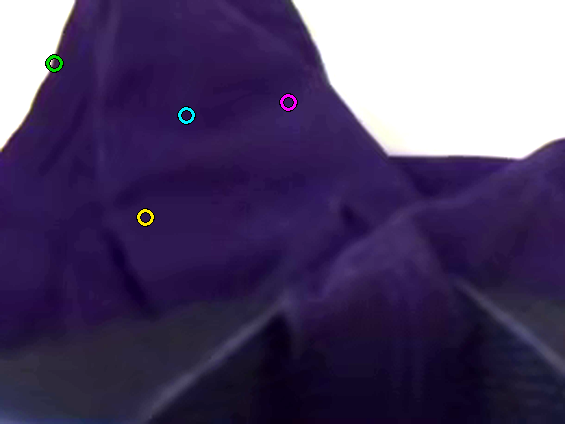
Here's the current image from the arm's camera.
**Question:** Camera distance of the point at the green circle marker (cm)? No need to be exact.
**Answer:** ~20 centimeters.

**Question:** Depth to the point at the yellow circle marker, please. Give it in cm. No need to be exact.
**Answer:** ~17 centimeters.

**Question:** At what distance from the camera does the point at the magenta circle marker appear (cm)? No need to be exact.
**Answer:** ~17 centimeters.

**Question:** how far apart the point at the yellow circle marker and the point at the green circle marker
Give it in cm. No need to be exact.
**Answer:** ~7 centimeters.

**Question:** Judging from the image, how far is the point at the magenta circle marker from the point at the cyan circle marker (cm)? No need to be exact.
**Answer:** ~3 centimeters.

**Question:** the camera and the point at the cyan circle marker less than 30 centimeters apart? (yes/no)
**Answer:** Yes.

